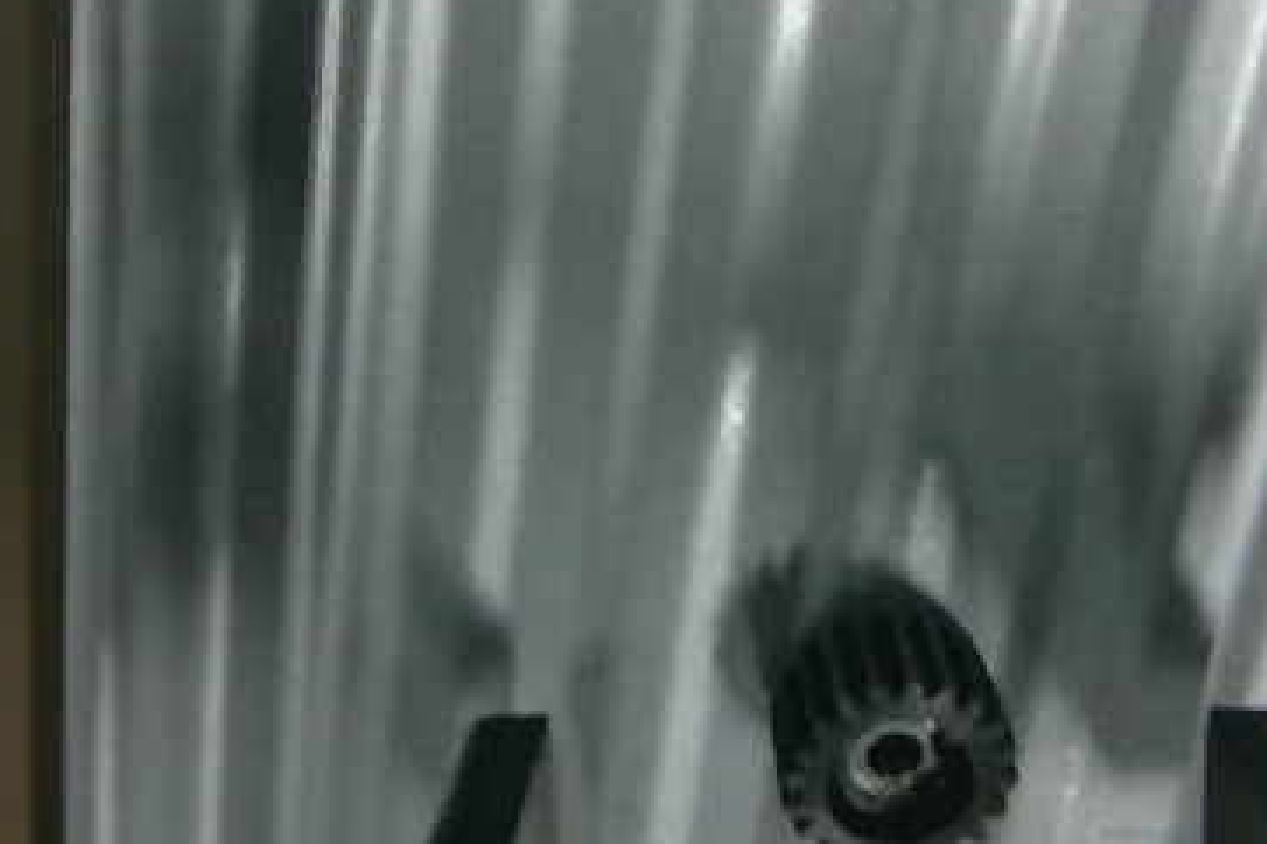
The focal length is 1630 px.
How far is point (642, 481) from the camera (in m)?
0.15
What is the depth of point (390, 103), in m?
0.14
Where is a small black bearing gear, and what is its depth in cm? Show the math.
Location: (894, 733)
Endpoints: (782, 784), (991, 679)
Apparent size = √((991 - 782)² + (784 - 679)²) = 234 px
True size ≈ 2.1 cm
Distance from the camera = focal length · true size / apparent size = 1630 · 2.1 / 234 = 14.6 cm
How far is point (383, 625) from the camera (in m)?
0.15
